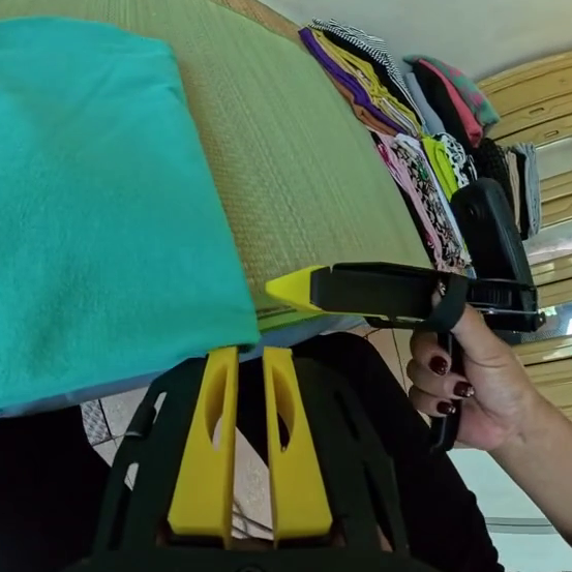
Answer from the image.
Operator: Can you tell how far the spot at pixel (417, 242) is from the camera in cm?
Robot: 77.0
Operator: Say whether the spot at pixel (182, 500) is located less than 4 cm from the camera that shot this.
Robot: no
Operator: the spot at pixel (446, 408) further from lens than the spot at pixel (227, 159)
Robot: no
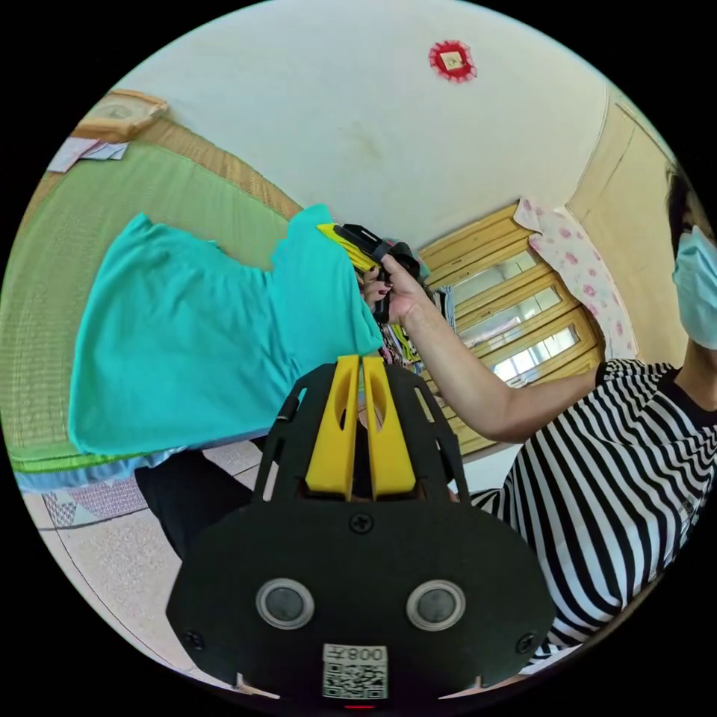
Operator: Can you tell how far the spot at pixel (396, 435) is from the camera in cm?
Robot: 7.8
Operator: Say whether the spot at pixel (505, 253) is located less than 70 cm from the camera that shot this.
Robot: no
Operator: the spot at pixel (462, 286) further from lens than the spot at pixel (277, 226)
Robot: yes
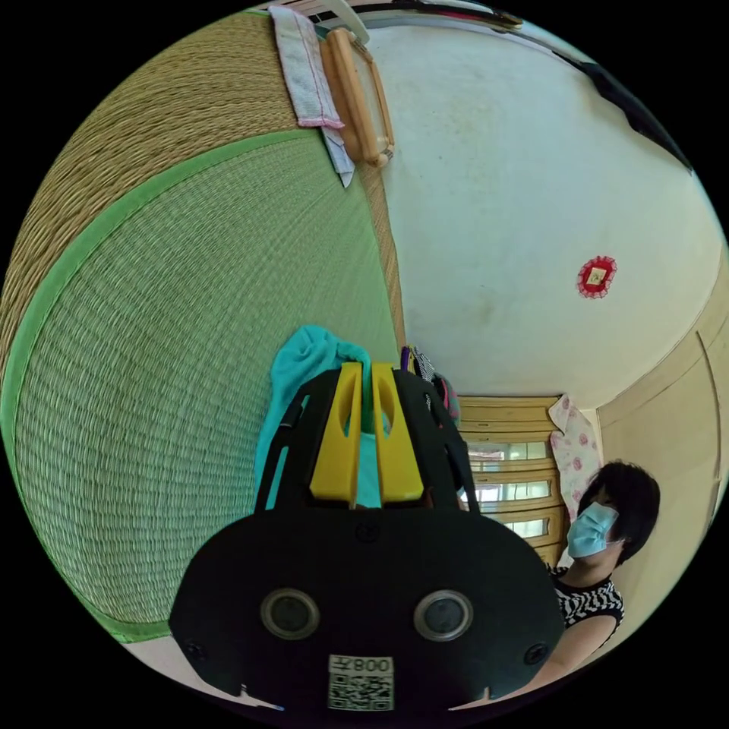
Operator: Can you tell how far the spot at pixel (538, 454) is from the camera in cm?
Robot: 238.7
Operator: Say whether the spot at pixel (491, 473) is located less than 460 cm from the camera that shot this.
Robot: yes
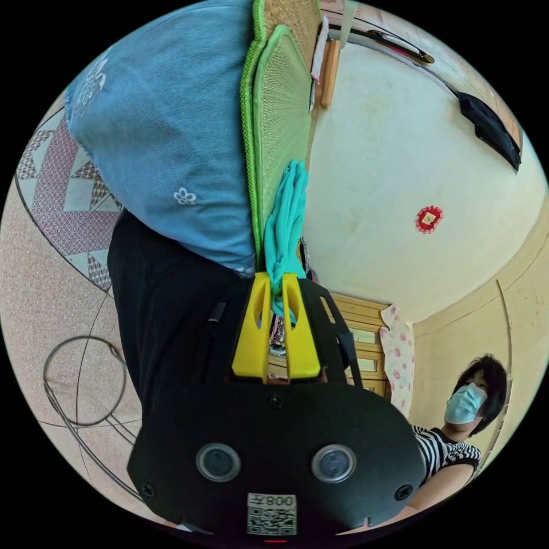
Operator: Can you tell how far the spot at pixel (159, 196) is from the camera in cm?
Robot: 15.1
Operator: Say whether the spot at pixel (166, 294) is located less than 40 cm from the camera that shot this.
Robot: yes
